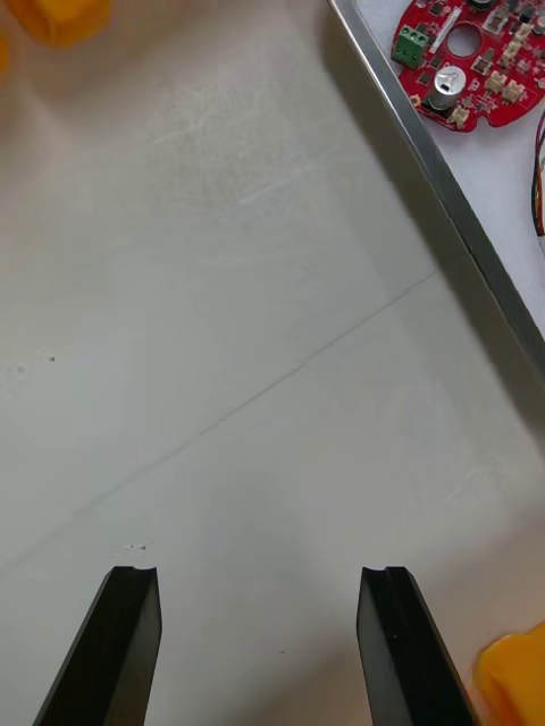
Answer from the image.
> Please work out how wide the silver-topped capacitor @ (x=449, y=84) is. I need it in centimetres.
approx. 1.5cm
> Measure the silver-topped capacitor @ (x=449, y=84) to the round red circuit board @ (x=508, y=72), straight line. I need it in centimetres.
approx. 4.0cm
